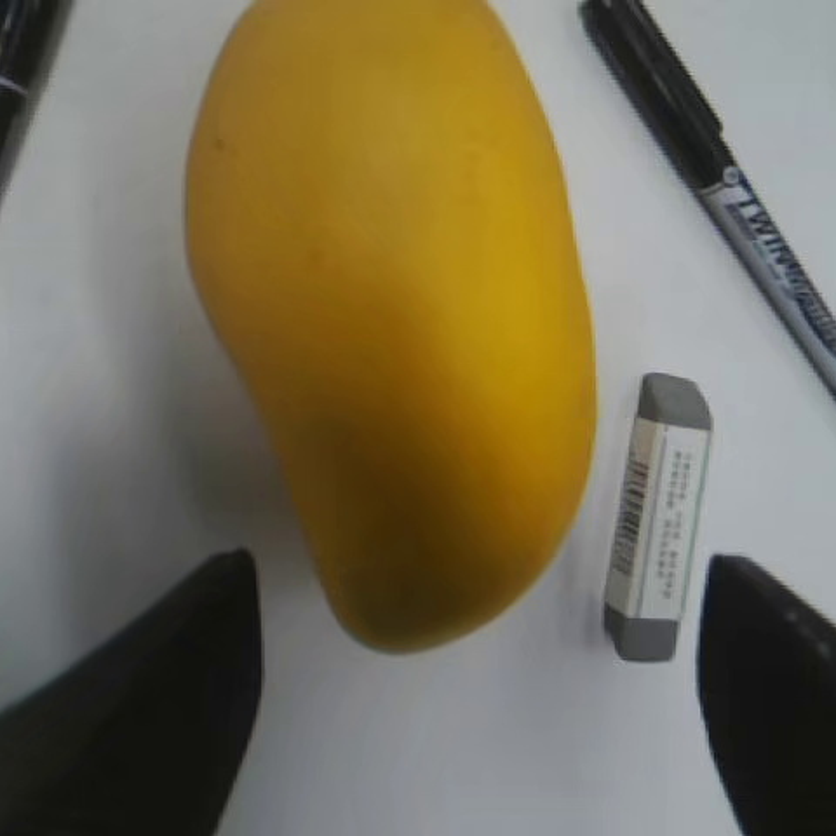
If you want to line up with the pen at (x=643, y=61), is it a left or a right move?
right
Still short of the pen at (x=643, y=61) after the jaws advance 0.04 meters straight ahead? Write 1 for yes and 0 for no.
1
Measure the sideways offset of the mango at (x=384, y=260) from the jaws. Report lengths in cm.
1.3 centimeters to the left
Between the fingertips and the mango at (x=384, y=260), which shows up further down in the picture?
the fingertips
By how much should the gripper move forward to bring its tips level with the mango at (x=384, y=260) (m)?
0.011 meters
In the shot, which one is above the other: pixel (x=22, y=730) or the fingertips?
the fingertips
